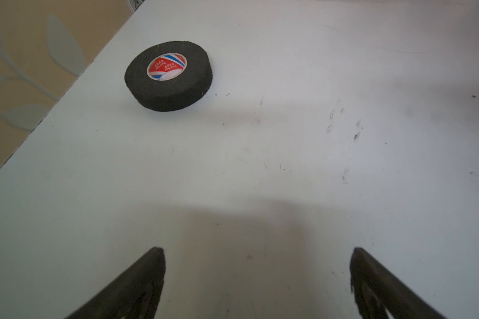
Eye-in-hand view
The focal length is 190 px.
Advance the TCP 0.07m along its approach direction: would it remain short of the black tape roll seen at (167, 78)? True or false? True
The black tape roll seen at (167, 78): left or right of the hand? Left
